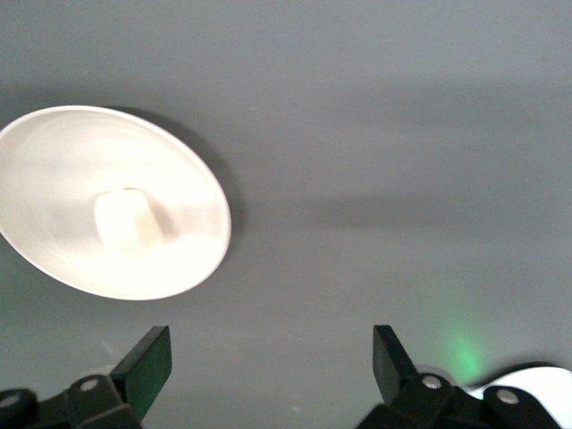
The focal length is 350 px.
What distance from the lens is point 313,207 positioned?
1.092 ft

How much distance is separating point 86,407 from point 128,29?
24.3 cm

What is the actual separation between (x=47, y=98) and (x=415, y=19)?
28.4 centimetres

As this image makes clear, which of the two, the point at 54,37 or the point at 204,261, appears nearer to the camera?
the point at 54,37

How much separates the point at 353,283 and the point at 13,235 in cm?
33.8

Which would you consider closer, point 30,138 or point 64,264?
point 30,138

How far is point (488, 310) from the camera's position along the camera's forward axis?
16.98 inches

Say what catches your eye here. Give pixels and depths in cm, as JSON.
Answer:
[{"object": "bun", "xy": [127, 222], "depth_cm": 28.6}, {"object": "plate", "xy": [54, 171], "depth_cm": 29.6}, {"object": "table", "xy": [402, 135], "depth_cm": 29.6}]

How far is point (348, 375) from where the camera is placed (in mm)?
494

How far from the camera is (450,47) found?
0.259 metres

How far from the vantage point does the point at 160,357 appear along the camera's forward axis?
0.142m

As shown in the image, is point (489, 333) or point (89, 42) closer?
point (89, 42)

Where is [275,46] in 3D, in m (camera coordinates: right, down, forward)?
(-0.009, -0.124, 0.253)

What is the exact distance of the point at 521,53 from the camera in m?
0.264

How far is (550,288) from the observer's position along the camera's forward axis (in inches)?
16.31

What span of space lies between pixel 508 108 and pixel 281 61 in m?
0.194

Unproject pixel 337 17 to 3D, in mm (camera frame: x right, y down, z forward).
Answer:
(35, -141, 244)

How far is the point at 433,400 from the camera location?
9.7 cm
